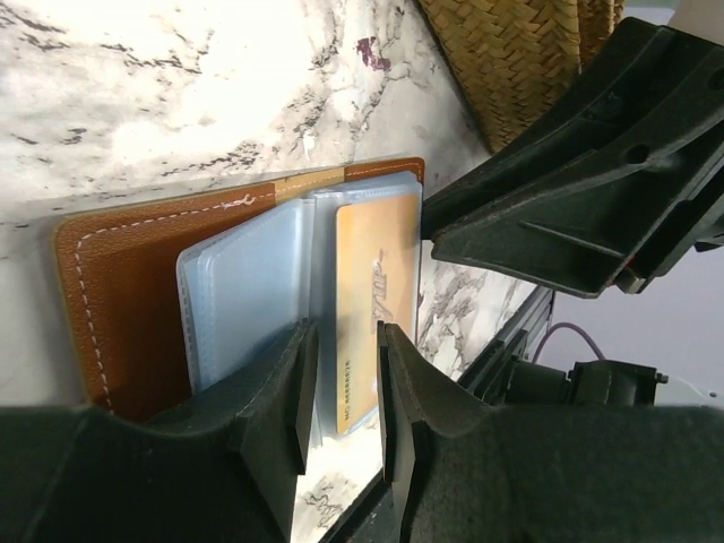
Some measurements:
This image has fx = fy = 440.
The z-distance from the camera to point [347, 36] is 15.0 centimeters.
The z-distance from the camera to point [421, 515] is 7.0 centimeters.
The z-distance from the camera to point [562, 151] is 19.0 centimeters.
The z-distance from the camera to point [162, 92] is 9.7 centimeters.
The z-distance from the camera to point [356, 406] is 17.4 centimeters.
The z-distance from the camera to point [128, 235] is 9.1 centimeters.
